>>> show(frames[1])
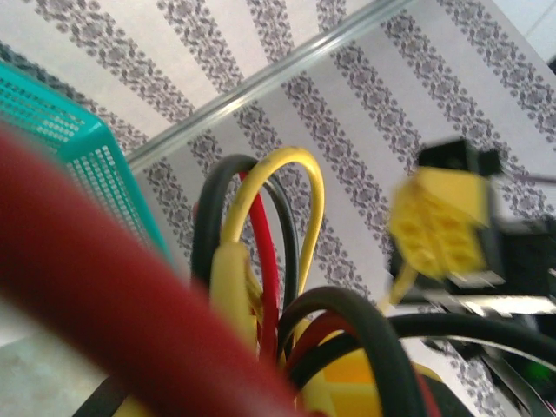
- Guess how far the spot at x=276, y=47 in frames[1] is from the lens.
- 75.1 cm
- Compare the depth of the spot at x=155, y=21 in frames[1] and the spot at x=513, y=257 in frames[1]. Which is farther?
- the spot at x=155, y=21 in frames[1]
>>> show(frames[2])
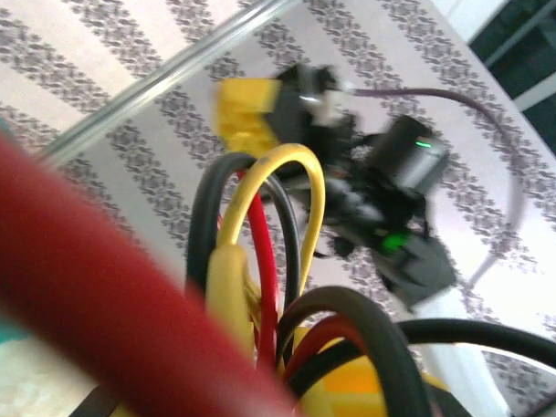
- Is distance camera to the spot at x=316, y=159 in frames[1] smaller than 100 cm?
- yes
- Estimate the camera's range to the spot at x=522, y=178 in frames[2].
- 75.6 cm
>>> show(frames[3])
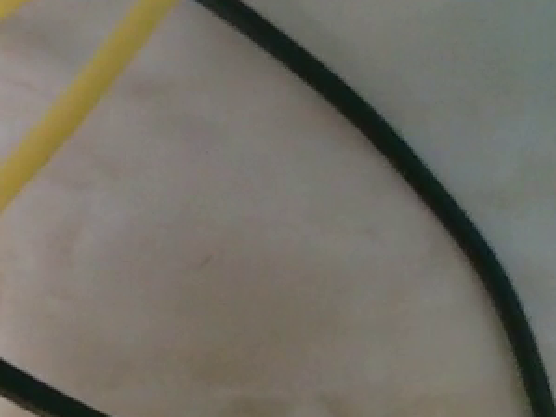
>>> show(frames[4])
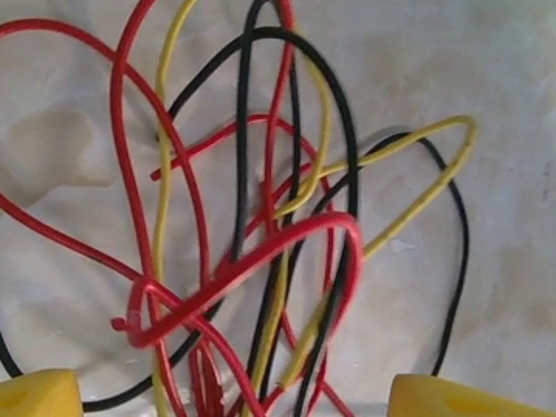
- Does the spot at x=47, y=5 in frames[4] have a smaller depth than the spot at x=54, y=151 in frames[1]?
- yes
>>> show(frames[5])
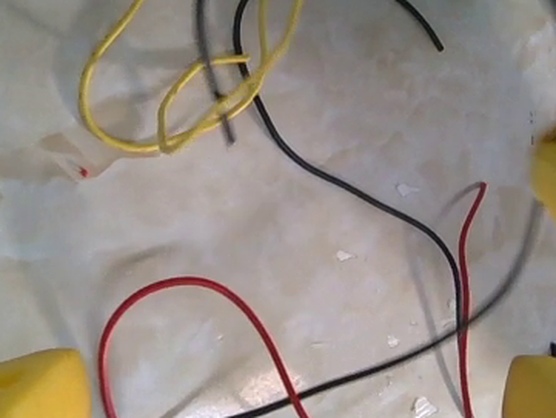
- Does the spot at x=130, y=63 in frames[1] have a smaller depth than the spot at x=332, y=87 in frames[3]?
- no
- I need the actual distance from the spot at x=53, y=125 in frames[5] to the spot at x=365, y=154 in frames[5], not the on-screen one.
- 15.1 cm
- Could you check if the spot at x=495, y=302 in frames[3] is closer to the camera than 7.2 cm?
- no
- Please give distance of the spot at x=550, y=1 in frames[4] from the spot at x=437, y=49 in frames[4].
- 9.7 cm
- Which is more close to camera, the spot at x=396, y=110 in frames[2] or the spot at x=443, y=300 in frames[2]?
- the spot at x=443, y=300 in frames[2]
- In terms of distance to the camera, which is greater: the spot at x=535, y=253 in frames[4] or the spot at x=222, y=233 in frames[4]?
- the spot at x=535, y=253 in frames[4]
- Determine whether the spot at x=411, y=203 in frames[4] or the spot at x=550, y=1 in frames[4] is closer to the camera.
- the spot at x=411, y=203 in frames[4]
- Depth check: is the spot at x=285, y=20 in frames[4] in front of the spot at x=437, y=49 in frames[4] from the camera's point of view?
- yes
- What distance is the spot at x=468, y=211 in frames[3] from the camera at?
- 10.0 cm
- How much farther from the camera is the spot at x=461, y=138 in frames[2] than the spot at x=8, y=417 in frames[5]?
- 69.5 cm
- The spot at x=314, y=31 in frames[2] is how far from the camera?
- 79.9 cm
